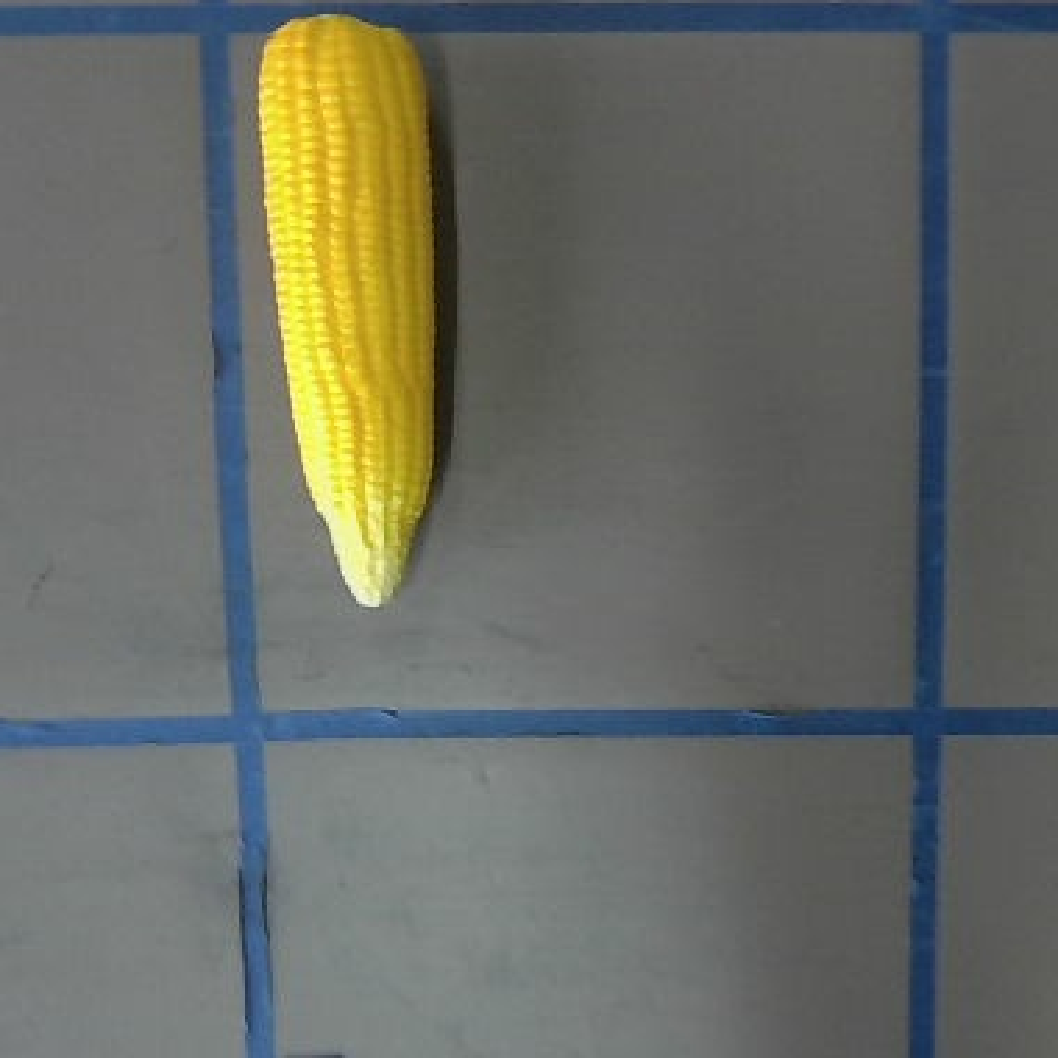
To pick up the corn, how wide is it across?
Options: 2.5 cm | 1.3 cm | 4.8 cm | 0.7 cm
4.8 cm
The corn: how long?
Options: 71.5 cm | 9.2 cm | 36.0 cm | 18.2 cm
18.2 cm
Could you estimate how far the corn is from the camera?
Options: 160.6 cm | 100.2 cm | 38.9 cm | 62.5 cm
38.9 cm
